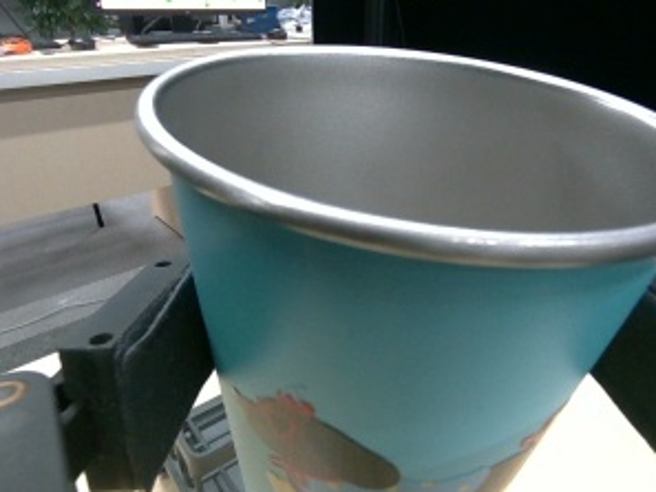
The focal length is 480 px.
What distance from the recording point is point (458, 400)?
5.8 cm

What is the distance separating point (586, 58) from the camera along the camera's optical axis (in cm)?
81.6

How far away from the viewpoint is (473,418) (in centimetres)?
6.0

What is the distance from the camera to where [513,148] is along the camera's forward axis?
11.0 centimetres

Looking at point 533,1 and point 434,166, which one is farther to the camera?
point 533,1

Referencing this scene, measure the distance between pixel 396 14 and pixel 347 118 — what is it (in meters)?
1.203

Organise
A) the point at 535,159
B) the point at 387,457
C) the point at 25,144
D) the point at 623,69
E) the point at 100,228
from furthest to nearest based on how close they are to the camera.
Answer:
the point at 100,228 > the point at 25,144 > the point at 623,69 > the point at 535,159 > the point at 387,457

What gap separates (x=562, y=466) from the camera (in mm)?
292

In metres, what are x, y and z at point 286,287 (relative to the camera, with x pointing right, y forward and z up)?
(-0.005, 0.054, -0.005)

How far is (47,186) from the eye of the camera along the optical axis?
1419mm

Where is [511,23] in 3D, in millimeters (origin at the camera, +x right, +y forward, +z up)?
(360, 911, 439)

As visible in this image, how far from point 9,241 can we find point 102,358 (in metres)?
2.318

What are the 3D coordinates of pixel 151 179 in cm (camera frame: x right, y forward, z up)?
(-57.9, 161.2, 21.9)

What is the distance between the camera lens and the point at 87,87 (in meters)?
1.355

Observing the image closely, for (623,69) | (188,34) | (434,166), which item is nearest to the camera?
(434,166)

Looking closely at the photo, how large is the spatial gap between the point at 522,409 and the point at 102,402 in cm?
5.7

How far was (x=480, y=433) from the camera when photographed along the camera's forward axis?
0.207ft

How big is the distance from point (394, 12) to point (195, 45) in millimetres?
691

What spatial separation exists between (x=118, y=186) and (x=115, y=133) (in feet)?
0.565

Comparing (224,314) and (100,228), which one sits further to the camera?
(100,228)

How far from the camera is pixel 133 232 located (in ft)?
6.817

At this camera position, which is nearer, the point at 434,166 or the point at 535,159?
the point at 535,159

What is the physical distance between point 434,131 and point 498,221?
2.9 cm
